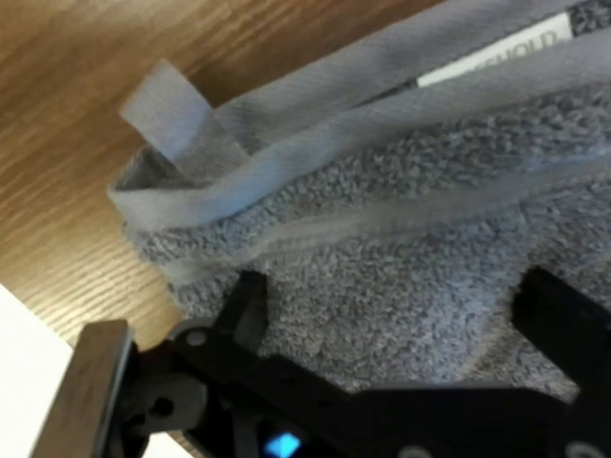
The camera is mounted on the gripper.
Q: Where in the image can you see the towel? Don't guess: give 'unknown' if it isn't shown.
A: (360, 249)
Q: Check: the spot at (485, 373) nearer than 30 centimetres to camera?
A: Yes
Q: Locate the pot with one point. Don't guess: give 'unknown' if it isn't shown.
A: unknown
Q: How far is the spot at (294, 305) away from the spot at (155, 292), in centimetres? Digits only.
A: 5.0
